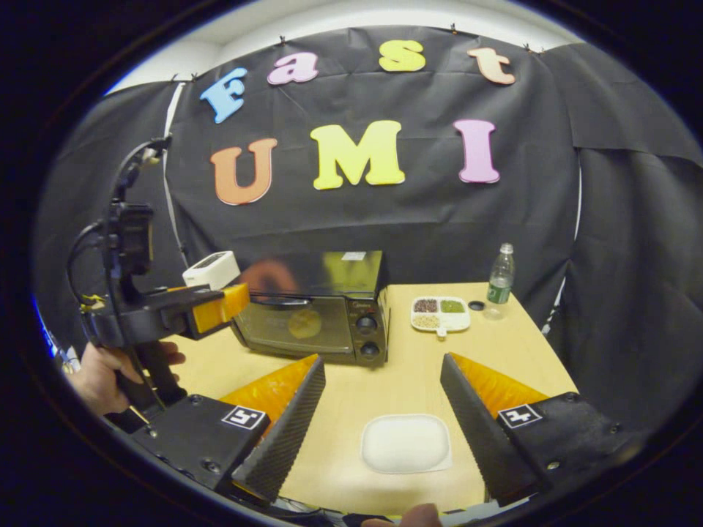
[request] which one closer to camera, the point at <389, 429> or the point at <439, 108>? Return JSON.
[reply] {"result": "point at <389, 429>"}
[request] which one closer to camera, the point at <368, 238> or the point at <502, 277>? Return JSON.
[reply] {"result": "point at <502, 277>"}
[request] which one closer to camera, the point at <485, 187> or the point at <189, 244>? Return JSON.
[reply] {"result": "point at <485, 187>"}
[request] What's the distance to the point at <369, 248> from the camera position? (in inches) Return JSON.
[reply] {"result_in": 35.4}
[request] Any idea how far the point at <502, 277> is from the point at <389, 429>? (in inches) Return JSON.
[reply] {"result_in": 17.7}
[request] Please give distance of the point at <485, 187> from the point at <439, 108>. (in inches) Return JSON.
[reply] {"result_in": 15.7}
